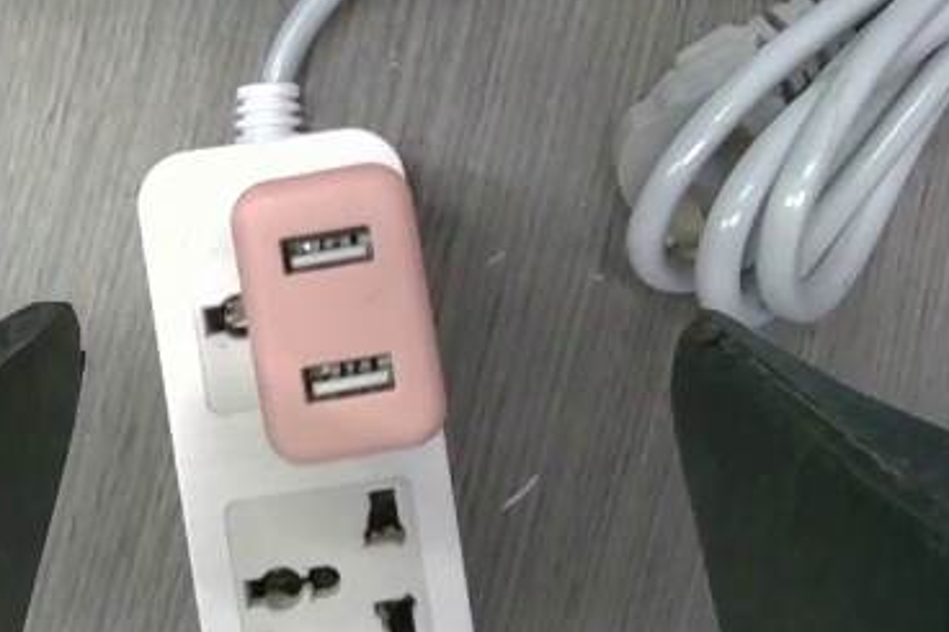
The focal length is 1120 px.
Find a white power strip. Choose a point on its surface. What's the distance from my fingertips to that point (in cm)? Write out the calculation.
Where the fingertips would meet: at (365, 335), depth ~ 14.9 cm
White power strip: at (323, 540), depth ~ 19.9 cm
Ahead = object depth - fingertip depth = 19.9 - 14.9 = 5.0 cm
Right of the fingertips ~ -0.9 cm
Down from the fingertips ~ 4.3 cm
Total distance = sqrt(ahead**2 + right**2 + down**2) = sqrt(5.0**2 + (-0.9)**2 + 4.3**2) = 6.7 cm
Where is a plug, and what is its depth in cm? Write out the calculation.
Pixel: (331, 256)
Edge pixels: (315, 174), (361, 454)
Span in the image = sqrt((361 - 315)**2 + (454 - 174)**2) = 284 px
True span ~ 3.9 cm
Distance = focal length * true span / span in the image = 1120 * 3.9 / 284 = 15.4 cm
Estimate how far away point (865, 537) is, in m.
0.090
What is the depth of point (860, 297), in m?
0.235
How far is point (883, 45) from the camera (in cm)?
19.0
